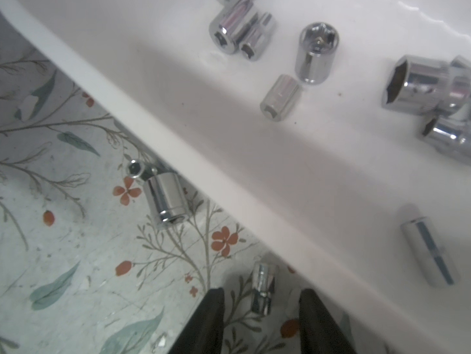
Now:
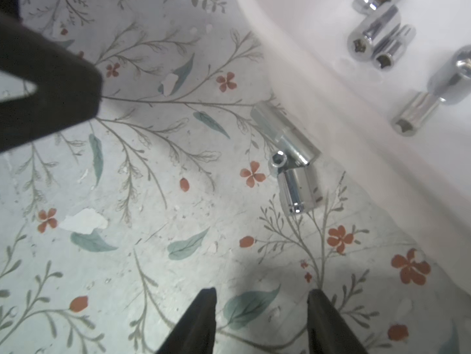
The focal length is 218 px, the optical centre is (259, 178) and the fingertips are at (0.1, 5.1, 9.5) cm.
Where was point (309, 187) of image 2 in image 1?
[179, 192]
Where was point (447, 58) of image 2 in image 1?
[299, 39]
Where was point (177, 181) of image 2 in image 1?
[40, 215]
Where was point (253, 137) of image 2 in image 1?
[125, 150]
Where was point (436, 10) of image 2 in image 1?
out of view
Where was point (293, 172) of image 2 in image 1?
[158, 179]
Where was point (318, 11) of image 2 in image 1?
[182, 9]
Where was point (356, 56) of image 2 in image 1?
[223, 49]
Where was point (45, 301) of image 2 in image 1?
out of view
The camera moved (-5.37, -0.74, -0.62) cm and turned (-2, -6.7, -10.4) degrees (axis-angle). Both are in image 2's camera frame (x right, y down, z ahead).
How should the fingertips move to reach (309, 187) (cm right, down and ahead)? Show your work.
Same point in image 1: (179, 192)
Lens distortion: small
With the camera's turn undone = (179, 192) rotated by (2, 6.7, 10.4) degrees = (206, 172)
Parallax in x = 206 - 309 = -103 px
Pixels from centre = 206 - 259 = -53 px
Depth = (focal length · move right - pixels from centre · move ahead) / parallax = (218 · (-5.37) - (-53) · (-0.62)) / (-103) = (-1170.66 - 32.86) / (-103) = -1203.52 / (-103) = 11.7 cm
Right of the camera = (x - centre x) · depth / focal length = (309 - 259) · 11.7 / 218 = 2.7 cm
Down from the camera = (y - centre y) · depth / focal length = (187 - 178) · 11.7 / 218 = 0.5 cm
From the fingertips = (right, down, depth) - fingertips = (2.7, 0.5, 11.7) - (0.1, 5.1, 9.5) = (2.6, -4.6, 2.2) cm
Between the fingers? no
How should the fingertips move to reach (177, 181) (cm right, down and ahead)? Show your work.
Same point in image 1: (40, 215)
Lens distortion: small
With the camera's turn undone = (40, 215) rotated by (2, 6.7, 10.4) degrees = (84, 170)
Parallax in x = 84 - 177 = -93 px
Pixels from centre = 84 - 259 = -175 px
Depth = (focal length · move right - pixels from centre · move ahead) / parallax = (218 · (-5.37) - (-175) · (-0.62)) / (-93) = (-1170.66 - 108.5) / (-93) = -1279.16 / (-93) = 13.8 cm
Right of the camera = (x - centre x) · depth / focal length = (177 - 259) · 13.8 / 218 = -5.2 cm
Down from the camera = (y - centre y) · depth / focal length = (181 - 178) · 13.8 / 218 = 0.2 cm
From the fingertips = (right, down, depth) - fingertips = (-5.2, 0.2, 13.8) - (0.1, 5.1, 9.5) = (-5.3, -4.9, 4.3) cm
Between the fingers? no
